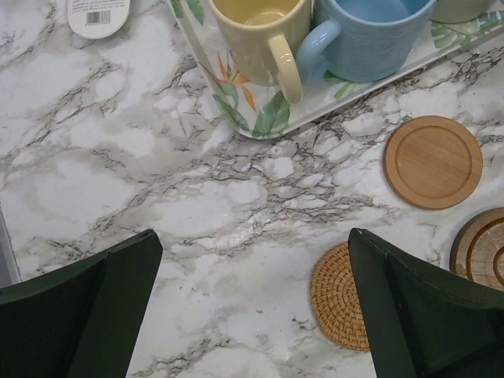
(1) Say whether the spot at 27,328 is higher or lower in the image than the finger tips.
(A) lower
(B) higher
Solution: A
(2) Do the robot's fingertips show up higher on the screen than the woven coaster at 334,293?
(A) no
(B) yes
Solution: B
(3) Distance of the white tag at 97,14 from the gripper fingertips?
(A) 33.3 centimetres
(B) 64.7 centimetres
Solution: A
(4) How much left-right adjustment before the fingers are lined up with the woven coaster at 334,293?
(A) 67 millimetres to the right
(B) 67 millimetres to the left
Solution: A
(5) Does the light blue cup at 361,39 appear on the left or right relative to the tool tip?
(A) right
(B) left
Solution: A
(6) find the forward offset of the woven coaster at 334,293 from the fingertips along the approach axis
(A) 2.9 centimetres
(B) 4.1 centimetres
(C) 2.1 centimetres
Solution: B
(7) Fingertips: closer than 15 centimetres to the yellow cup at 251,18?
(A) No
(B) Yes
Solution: A
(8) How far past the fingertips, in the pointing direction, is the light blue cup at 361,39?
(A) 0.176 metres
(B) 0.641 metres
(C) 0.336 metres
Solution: A
